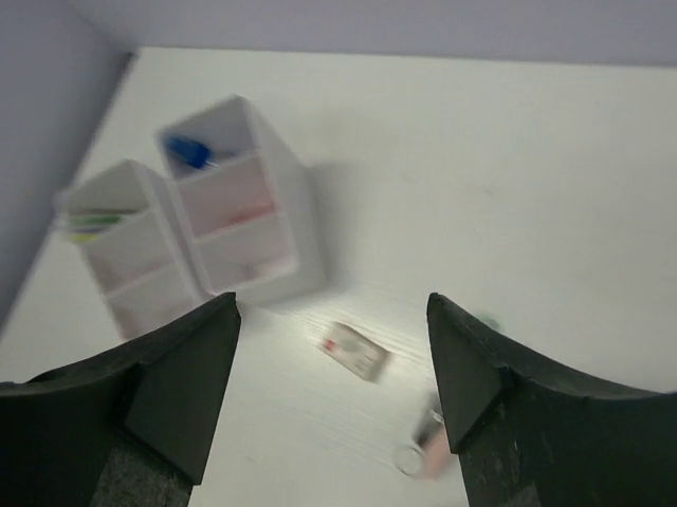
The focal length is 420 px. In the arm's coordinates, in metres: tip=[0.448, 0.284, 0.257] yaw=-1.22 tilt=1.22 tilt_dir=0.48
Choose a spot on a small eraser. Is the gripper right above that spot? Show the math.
Small eraser: pixel (351, 349)
Where the gripper would land: (439, 355)
Gap right in the picture ≈ -0.075 m
Gap up in the picture ≈ 0.007 m
Picture right, in the arm's axes = (cos(yaw), sin(yaw)) = (cos(-1.22), sin(-1.22)) = (0.344, -0.939)
Picture up, in the arm's axes = (-sin(yaw), cos(yaw)) = (0.939, 0.344)
Move = gap right × picture right + gap up × picture up = -0.075 × (0.344, -0.939) + 0.007 × (0.939, 0.344) = (-0.019, 0.073) m
Goal = tip + move = (0.448, 0.284) + (-0.019, 0.073) = (0.429, 0.357) m
Distance to move = √((-0.019)² + 0.073²) = 0.075 m
Lined up (within 0.02 m)? 0.075 ≥ 0.02, so no
